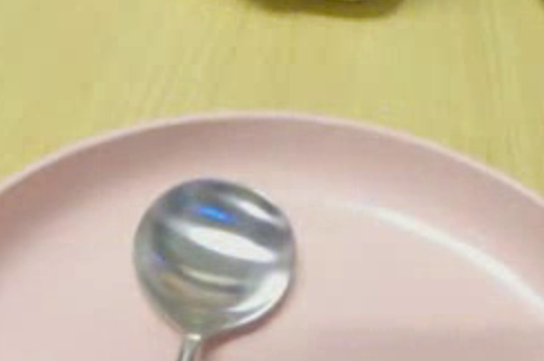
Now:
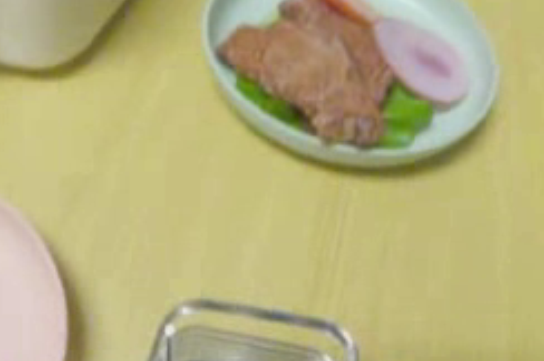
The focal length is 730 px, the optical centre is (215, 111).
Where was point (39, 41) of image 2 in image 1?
out of view
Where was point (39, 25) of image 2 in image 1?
out of view
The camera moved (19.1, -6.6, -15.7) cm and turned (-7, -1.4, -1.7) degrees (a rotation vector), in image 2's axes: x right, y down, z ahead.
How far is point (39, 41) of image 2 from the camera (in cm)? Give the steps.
Match in image 1: out of view, so can't triangulate
Estimated depth ≈ 45.1 cm
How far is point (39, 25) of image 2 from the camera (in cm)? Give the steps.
Match in image 1: out of view, so can't triangulate
Estimated depth ≈ 44.1 cm
